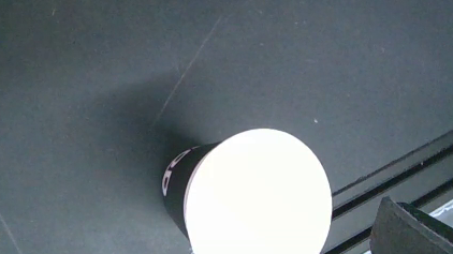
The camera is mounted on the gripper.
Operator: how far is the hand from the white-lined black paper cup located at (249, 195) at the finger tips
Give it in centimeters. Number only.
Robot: 14.3
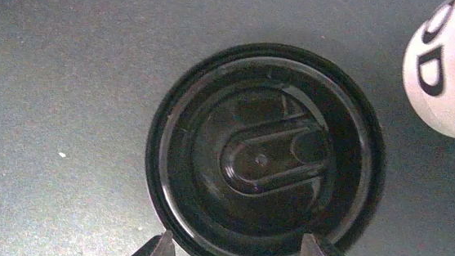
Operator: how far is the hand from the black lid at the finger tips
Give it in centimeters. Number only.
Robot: 5.0
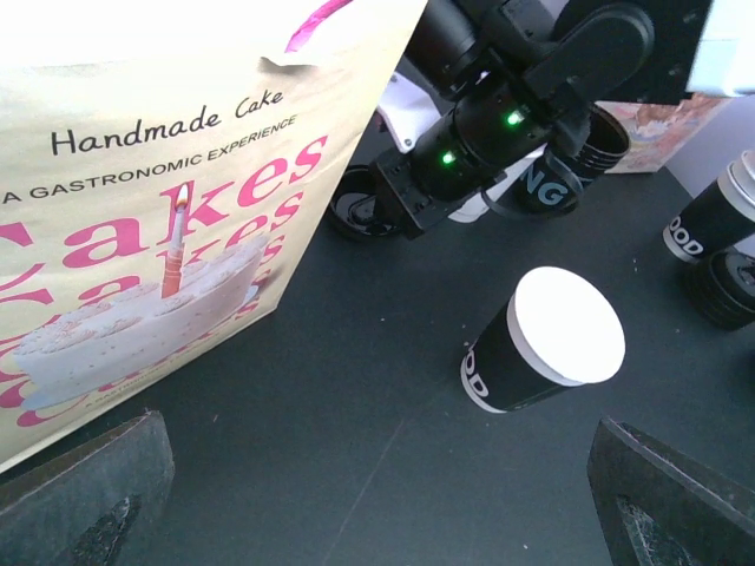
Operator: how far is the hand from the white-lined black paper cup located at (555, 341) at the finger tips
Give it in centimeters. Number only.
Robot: 23.4
